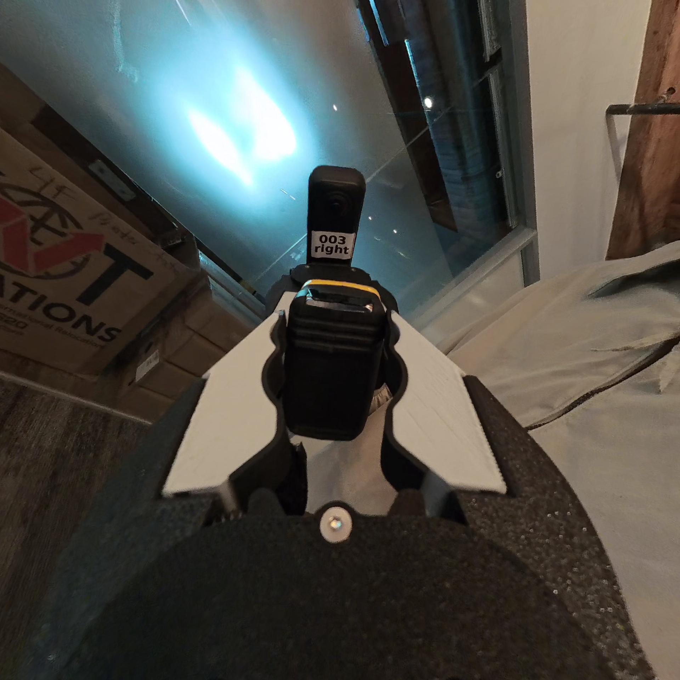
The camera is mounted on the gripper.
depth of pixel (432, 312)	1.845 m
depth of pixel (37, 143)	1.017 m
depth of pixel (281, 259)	1.296 m
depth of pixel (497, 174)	1.561 m
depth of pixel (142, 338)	1.605 m
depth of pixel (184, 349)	1.403 m
